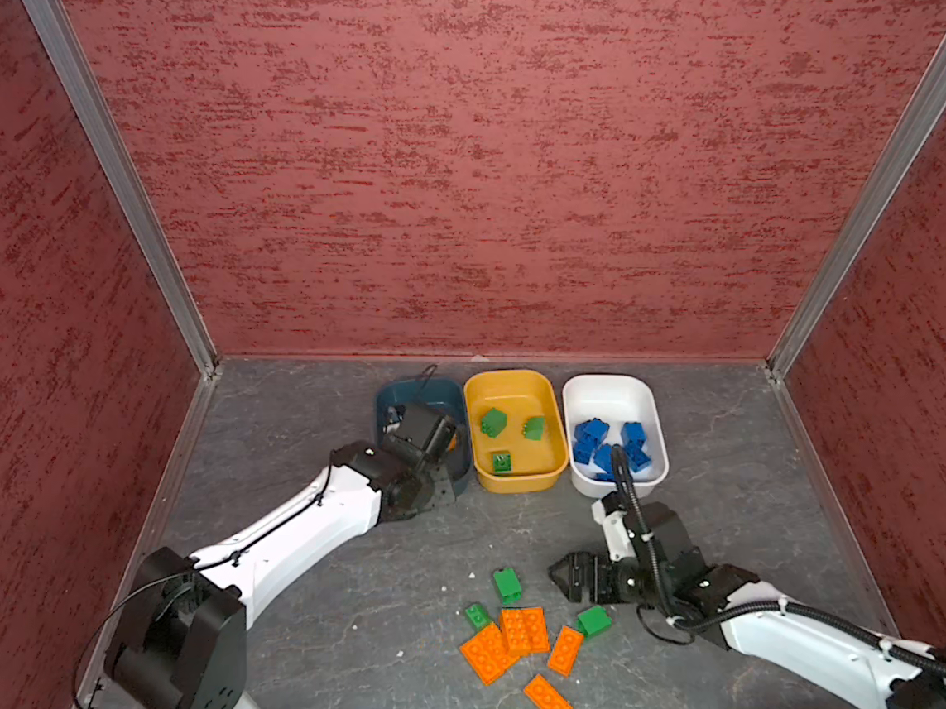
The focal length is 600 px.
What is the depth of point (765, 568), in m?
0.963
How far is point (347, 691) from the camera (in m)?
0.837
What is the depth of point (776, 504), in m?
1.030
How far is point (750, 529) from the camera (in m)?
1.004
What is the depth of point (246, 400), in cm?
118.0
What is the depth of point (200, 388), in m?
1.260
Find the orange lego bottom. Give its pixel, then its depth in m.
(540, 690), 0.831 m
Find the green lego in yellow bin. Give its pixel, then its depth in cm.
(494, 422), 111.7 cm
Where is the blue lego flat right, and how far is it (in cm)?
(583, 444), 106.6 cm
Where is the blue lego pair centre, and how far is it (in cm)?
(588, 436), 104.9 cm
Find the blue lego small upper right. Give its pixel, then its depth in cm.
(633, 433), 108.9 cm
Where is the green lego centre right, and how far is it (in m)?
(509, 586), 0.905 m
